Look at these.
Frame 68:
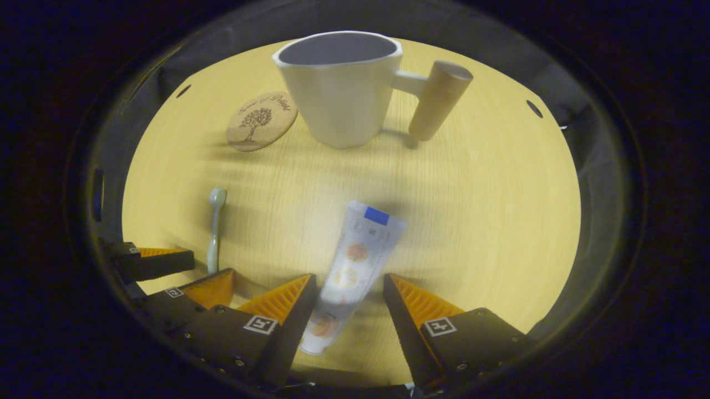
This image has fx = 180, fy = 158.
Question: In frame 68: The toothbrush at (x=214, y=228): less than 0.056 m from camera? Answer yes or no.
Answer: No

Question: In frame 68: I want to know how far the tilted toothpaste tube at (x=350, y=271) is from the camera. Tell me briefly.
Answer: Depth: 0.131 m.

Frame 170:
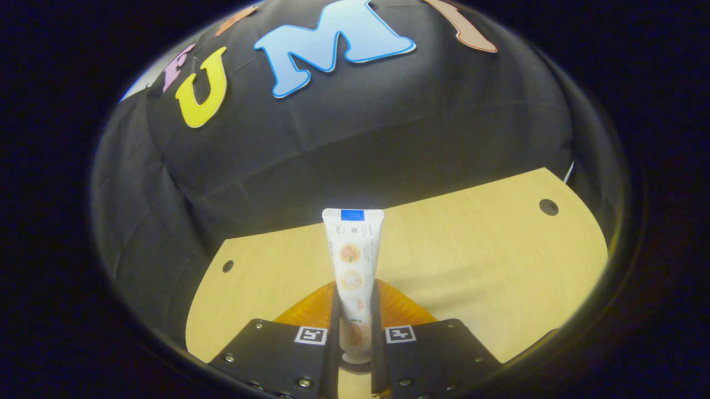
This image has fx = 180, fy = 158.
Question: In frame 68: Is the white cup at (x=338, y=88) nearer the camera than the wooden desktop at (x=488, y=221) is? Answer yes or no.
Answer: Yes

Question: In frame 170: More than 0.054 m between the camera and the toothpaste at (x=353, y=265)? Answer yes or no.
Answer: Yes

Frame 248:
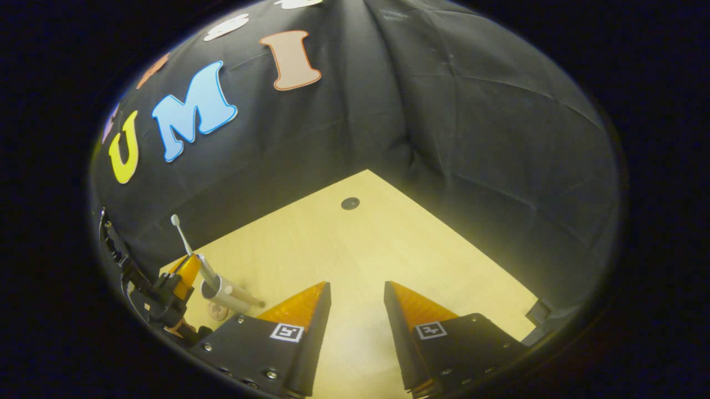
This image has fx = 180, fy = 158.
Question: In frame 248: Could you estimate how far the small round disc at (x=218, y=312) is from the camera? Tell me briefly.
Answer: Around 0.279 m.

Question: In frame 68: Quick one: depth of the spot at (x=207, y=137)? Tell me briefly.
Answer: Looks like 0.153 m.

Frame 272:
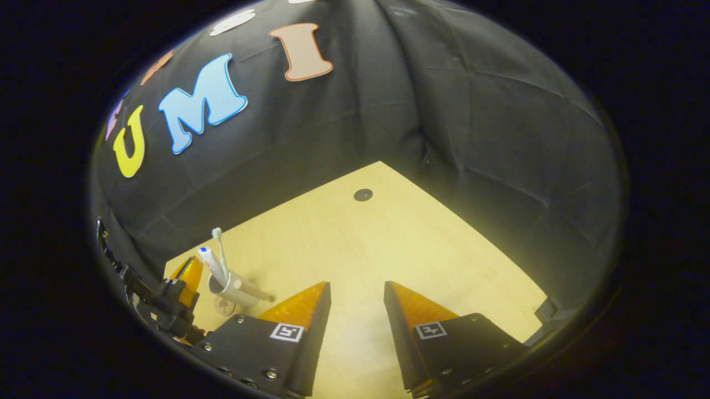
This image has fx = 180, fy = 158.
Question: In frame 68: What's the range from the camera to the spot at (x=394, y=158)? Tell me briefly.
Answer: Somewhere near 0.147 m.

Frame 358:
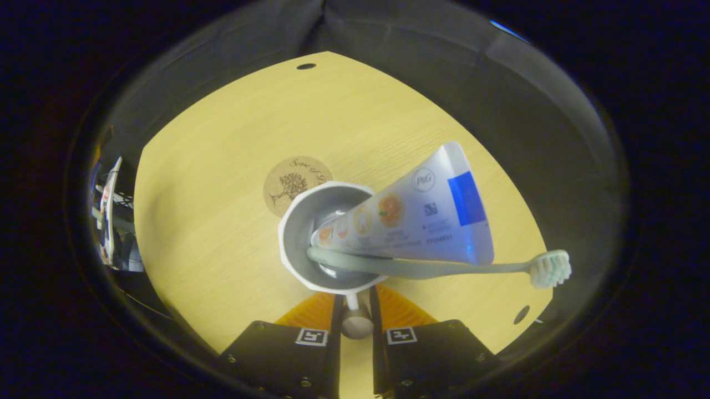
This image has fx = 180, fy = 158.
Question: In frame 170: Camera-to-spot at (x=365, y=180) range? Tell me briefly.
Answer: Somewhere near 0.437 m.

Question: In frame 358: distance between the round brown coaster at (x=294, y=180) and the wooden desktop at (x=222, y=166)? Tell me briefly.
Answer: Roughly 0.142 m.

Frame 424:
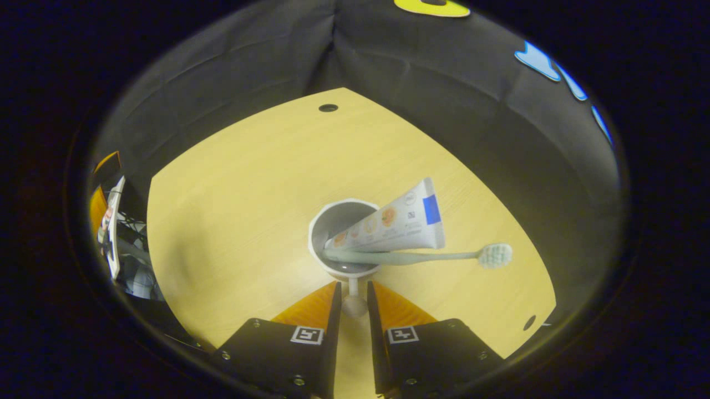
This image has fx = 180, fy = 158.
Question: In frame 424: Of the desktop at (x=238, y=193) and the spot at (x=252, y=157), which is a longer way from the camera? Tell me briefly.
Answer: The spot at (x=252, y=157) is deeper.

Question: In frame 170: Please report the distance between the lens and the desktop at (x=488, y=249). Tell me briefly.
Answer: Roughly 0.230 m.

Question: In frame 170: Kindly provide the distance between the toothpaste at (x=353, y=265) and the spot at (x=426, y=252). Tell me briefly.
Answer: approx 0.209 m

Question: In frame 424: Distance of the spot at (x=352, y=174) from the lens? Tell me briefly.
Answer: Looks like 0.331 m.

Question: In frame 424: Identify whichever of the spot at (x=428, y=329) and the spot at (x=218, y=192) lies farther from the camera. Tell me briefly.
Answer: That would be the spot at (x=218, y=192).

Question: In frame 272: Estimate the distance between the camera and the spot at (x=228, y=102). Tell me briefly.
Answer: The spot at (x=228, y=102) sits about 0.339 m away.

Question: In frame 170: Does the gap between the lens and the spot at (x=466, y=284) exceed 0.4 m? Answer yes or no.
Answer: No

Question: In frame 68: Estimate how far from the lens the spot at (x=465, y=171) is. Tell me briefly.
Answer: Approximately 0.146 m.

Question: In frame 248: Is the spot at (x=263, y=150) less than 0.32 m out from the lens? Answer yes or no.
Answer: No

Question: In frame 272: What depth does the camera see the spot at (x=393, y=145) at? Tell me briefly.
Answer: Maybe 0.623 m.

